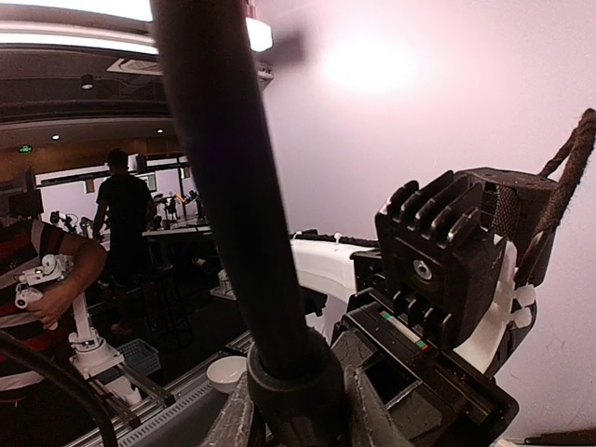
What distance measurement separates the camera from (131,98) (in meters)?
3.600

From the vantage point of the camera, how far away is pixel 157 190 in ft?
11.204

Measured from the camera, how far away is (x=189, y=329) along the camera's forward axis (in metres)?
2.664

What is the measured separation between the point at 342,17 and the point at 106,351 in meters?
1.068

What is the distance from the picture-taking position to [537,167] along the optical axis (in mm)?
380

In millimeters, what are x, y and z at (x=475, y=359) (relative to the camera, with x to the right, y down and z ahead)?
(81, 64, 121)

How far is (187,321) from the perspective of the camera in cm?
274.9

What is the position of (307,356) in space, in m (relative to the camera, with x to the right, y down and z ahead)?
(0.002, 0.028, 0.062)

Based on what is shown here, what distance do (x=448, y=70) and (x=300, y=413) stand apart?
0.515m

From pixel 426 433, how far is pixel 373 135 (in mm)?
504

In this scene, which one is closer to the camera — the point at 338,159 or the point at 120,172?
the point at 338,159

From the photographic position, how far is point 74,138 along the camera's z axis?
10.429 feet

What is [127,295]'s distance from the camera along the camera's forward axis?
8.724 ft

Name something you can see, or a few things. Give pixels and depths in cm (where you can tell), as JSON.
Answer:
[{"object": "ring", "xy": [298, 382]}, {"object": "pole", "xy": [223, 168], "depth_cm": 4.1}]

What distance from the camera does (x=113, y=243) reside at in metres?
2.459

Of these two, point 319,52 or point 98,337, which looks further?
point 98,337

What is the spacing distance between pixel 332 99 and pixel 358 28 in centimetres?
14.2

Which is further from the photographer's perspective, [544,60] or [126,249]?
[126,249]
